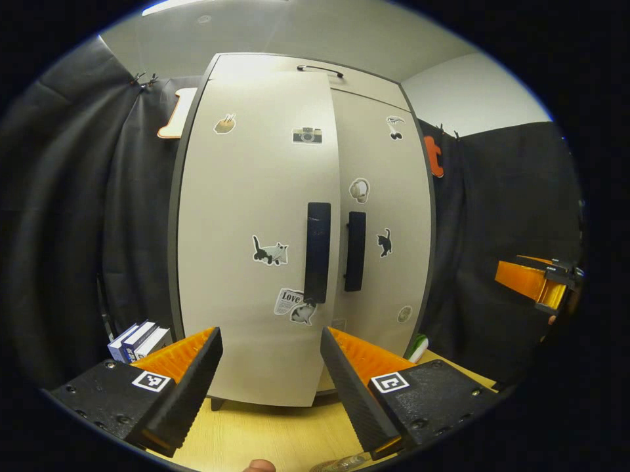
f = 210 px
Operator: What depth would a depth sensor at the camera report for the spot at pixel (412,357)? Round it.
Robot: 50 centimeters.
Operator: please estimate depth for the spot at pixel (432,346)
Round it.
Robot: 99 centimeters.
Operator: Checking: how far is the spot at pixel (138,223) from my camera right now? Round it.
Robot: 52 centimeters.
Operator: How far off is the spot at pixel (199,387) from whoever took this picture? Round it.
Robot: 7 centimeters.
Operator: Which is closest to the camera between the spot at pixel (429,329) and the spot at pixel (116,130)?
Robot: The spot at pixel (116,130).
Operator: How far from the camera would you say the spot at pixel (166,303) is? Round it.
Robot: 56 centimeters.
